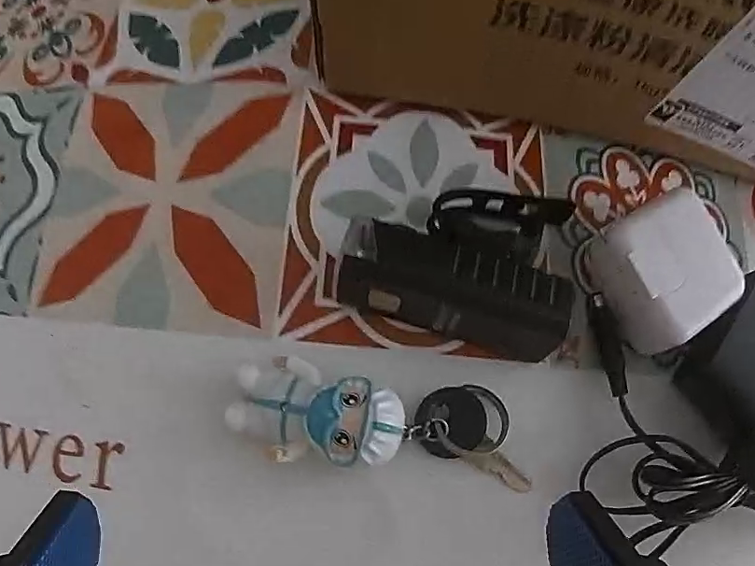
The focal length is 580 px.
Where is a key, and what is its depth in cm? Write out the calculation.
Location: (456, 417)
Edges: (467, 462), (496, 397)
Span in the image = sqrt((496 - 467)^2 + (462 - 397)^2) = 71 px
Real span: about 2.3 cm
Distance = focal length * real span / span in the image = 580 * 2.3 / 71 = 18.8 cm
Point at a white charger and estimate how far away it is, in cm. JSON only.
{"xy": [664, 264], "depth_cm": 15.6}
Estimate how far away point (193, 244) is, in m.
0.193
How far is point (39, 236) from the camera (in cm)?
19.7
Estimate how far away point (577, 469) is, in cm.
17.2
